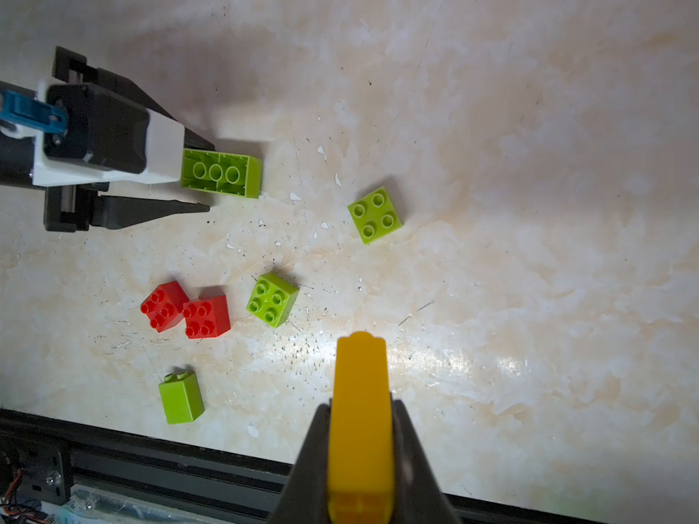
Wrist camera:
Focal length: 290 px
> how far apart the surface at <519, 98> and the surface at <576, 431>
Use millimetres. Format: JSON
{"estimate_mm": 232}
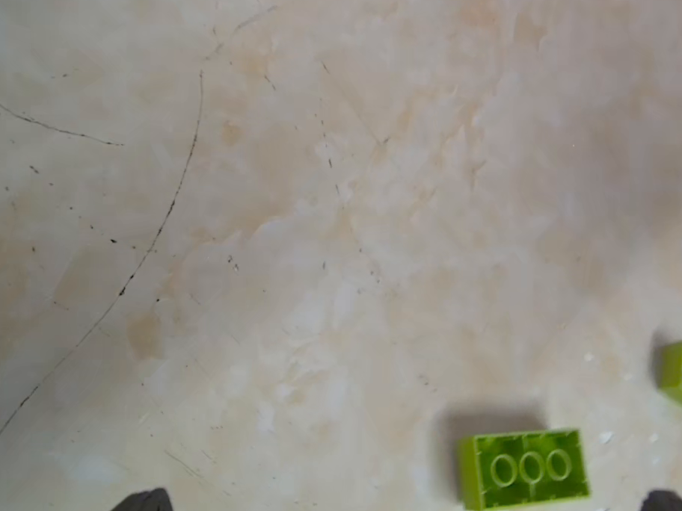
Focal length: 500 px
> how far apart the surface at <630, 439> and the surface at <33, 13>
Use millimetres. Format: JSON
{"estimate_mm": 411}
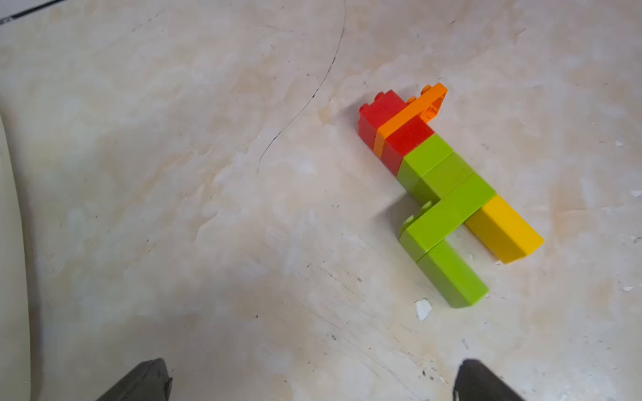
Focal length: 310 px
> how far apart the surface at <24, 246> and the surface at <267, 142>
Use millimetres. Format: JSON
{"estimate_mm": 192}
